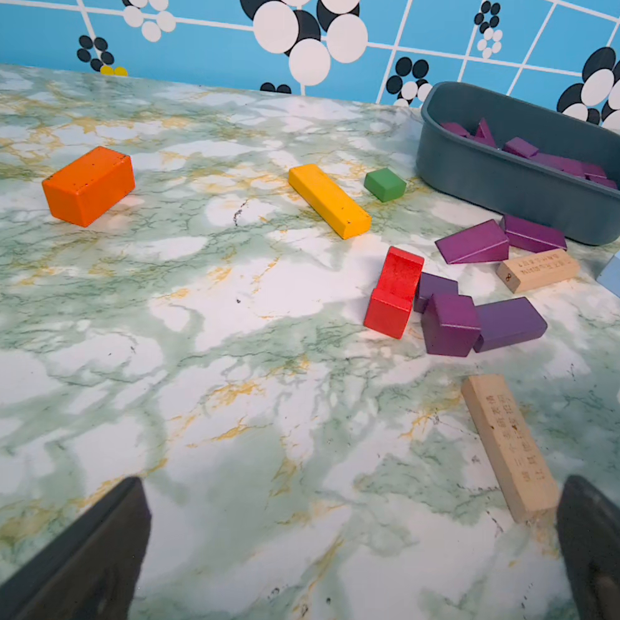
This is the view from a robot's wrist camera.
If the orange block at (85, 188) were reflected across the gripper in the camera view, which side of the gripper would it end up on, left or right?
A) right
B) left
A
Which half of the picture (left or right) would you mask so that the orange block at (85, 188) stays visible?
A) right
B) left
A
